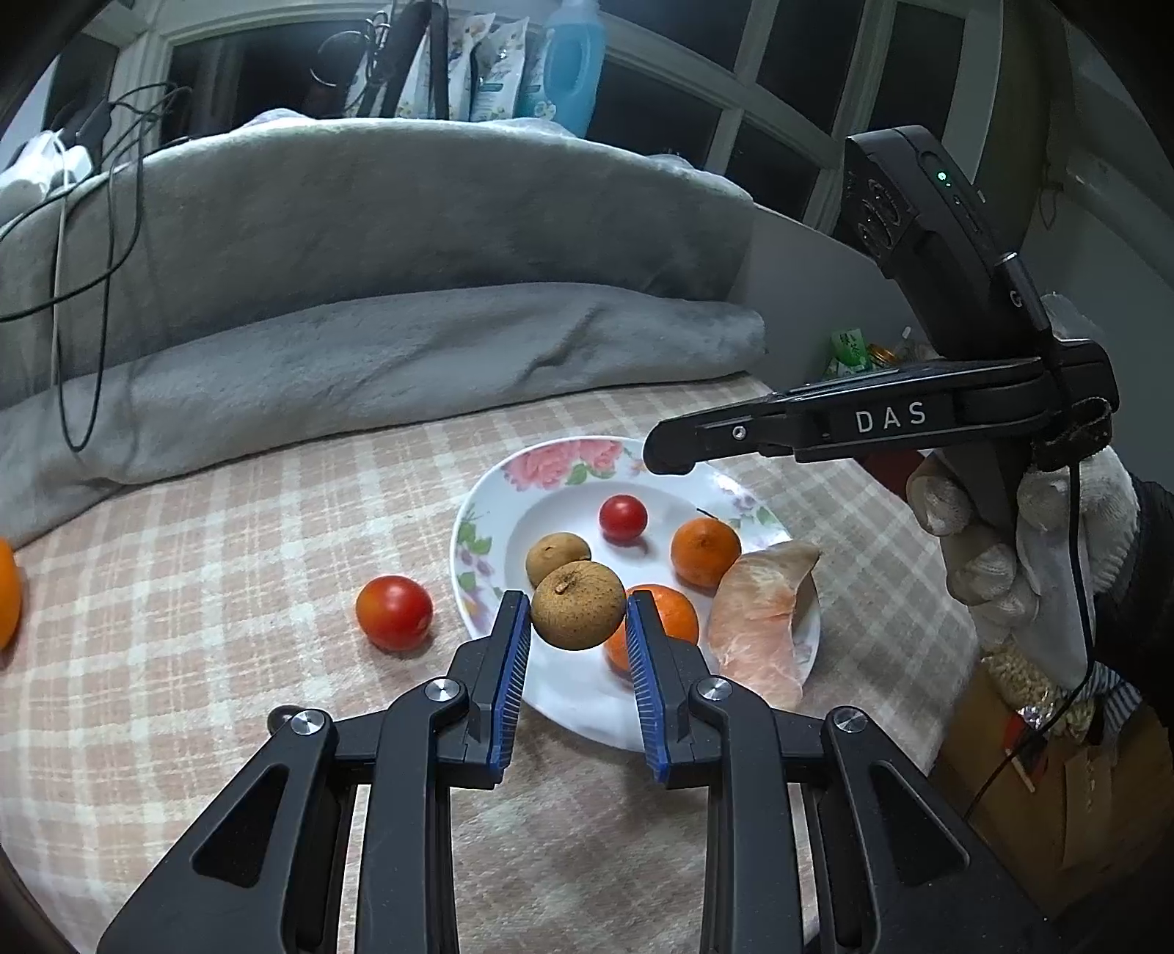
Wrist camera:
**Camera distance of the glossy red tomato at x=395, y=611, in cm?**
16 centimeters

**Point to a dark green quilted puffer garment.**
no dark green quilted puffer garment visible

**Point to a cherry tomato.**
x=622, y=516

